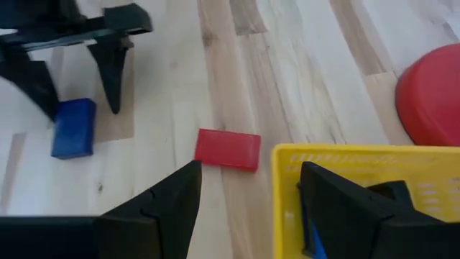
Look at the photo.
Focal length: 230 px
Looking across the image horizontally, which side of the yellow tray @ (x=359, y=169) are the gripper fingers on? Left
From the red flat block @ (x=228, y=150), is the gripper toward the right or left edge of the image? Right
